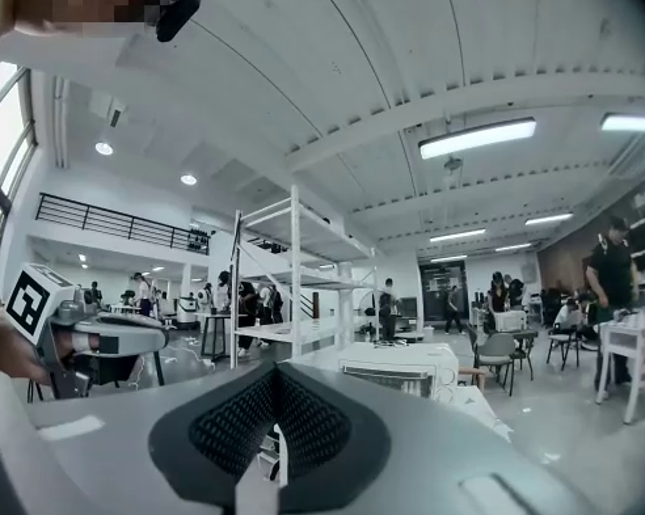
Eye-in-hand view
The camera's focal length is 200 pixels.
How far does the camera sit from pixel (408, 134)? 1.97 m.
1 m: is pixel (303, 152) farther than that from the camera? Yes.
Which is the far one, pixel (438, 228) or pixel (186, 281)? Pixel (186, 281).
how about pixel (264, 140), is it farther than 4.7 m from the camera No.
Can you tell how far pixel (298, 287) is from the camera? 1.13 m.
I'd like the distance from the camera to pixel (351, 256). 2.72 m.
